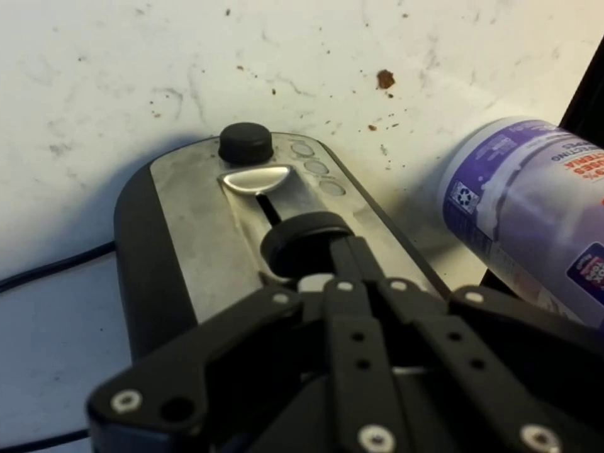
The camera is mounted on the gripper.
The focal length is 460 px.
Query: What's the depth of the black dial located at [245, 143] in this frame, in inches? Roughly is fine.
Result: 9
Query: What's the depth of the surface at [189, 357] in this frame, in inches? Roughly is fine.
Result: 4
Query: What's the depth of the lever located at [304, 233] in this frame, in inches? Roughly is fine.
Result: 7
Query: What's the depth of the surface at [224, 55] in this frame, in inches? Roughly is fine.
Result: 10
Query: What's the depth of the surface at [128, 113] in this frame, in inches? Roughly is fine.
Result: 10
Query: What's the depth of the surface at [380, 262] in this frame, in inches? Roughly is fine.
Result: 8
